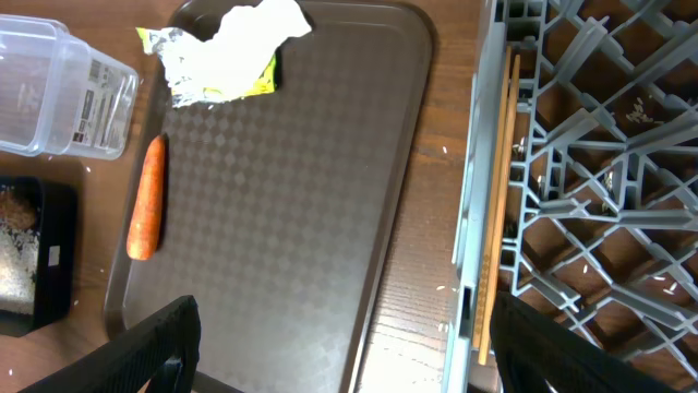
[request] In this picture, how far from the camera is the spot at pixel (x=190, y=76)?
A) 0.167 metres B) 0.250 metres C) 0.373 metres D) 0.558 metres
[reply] C) 0.373 metres
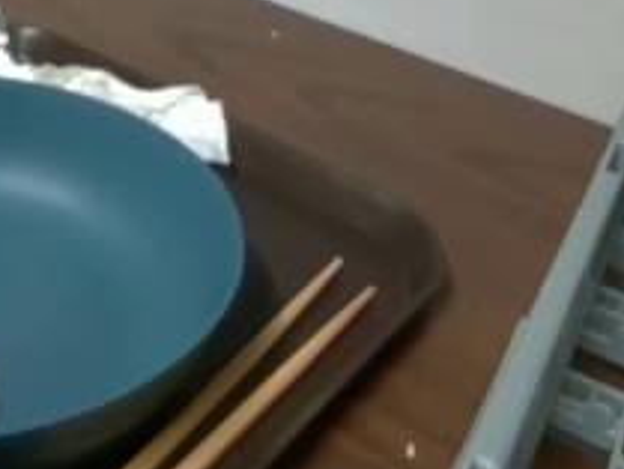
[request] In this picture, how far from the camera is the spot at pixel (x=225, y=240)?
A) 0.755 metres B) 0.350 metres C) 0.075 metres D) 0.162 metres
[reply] B) 0.350 metres
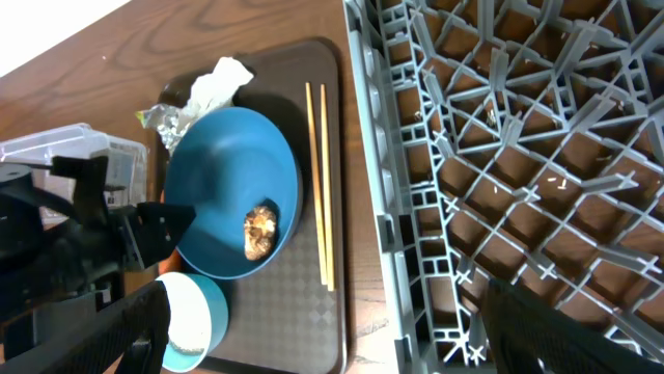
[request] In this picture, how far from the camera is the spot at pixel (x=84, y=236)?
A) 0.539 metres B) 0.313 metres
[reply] B) 0.313 metres
